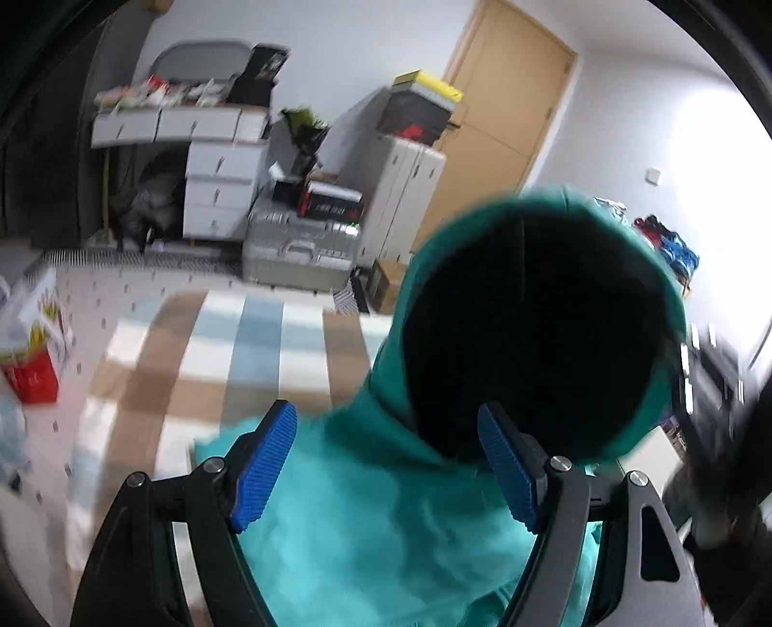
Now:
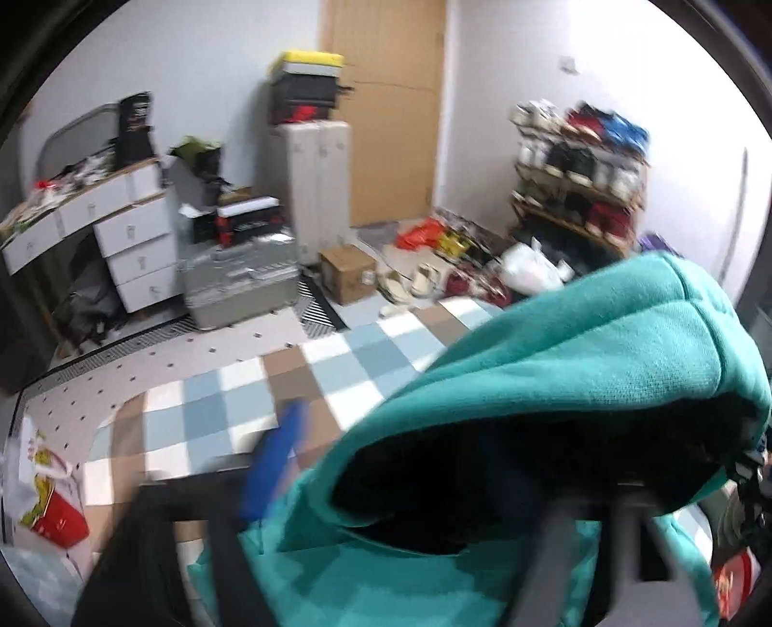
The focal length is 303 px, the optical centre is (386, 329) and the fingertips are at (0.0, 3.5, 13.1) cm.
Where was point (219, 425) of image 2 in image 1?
[272, 344]
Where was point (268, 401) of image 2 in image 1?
[321, 344]
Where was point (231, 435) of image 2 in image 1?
[280, 356]
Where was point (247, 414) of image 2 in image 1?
[298, 347]
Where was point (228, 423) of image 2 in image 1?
[281, 347]
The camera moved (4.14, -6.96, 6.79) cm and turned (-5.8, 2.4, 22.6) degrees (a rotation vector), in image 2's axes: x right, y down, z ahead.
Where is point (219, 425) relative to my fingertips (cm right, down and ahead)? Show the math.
Match in image 1: (272, 344)
Lens distortion: too large to triangulate
Depth ≈ 30.0 cm
Right of the camera ≈ -19.4 cm
Down from the camera ≈ 11.1 cm
From the fingertips = (right, down, depth) - fingertips = (-19.4, 11.1, 30.0) - (0.0, 3.5, 13.1) = (-19.4, 7.6, 16.9) cm
Between the fingers? no
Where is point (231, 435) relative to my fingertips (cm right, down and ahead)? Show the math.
Match in image 1: (280, 356)
Lens distortion: too large to triangulate
Depth ≈ 29.2 cm
Right of the camera ≈ -17.3 cm
Down from the camera ≈ 11.8 cm
From the fingertips = (right, down, depth) - fingertips = (-17.3, 11.8, 29.2) - (0.0, 3.5, 13.1) = (-17.3, 8.3, 16.1) cm
Between the fingers? no
